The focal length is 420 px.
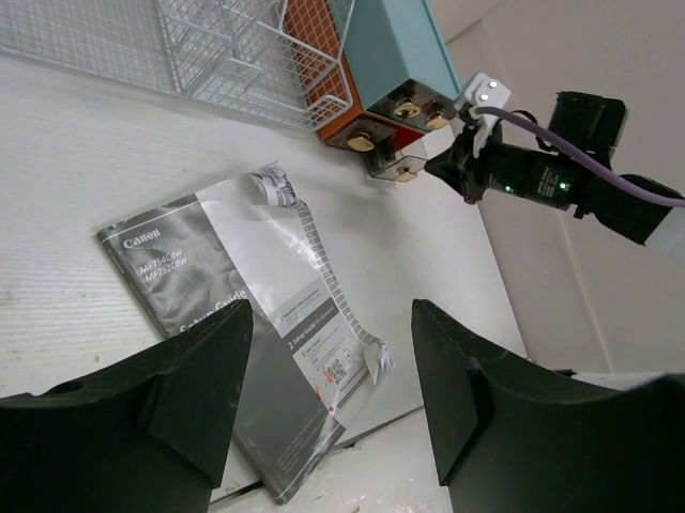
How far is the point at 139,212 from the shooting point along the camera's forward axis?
0.338 meters

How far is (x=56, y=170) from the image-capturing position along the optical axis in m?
0.302

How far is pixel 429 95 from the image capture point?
0.519m

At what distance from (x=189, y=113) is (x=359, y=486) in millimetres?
403

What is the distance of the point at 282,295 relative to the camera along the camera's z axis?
1.310 feet

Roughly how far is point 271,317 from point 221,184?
130mm

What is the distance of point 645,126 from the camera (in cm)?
72.7

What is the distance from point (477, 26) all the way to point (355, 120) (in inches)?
23.80

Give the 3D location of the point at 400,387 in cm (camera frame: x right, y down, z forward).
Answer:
(6.7, 15.1, 50.7)

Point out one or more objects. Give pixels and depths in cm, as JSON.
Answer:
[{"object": "guide", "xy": [273, 369], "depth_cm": 36.7}]

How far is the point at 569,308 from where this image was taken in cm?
80.4

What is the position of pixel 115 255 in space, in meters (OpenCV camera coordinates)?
(-0.170, -0.005, 0.307)

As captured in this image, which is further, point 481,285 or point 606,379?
point 481,285

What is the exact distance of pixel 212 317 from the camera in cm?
12.4

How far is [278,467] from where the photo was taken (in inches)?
13.30

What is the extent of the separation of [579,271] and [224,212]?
0.697 metres

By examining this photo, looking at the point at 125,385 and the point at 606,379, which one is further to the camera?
the point at 606,379

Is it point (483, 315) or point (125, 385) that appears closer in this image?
point (125, 385)
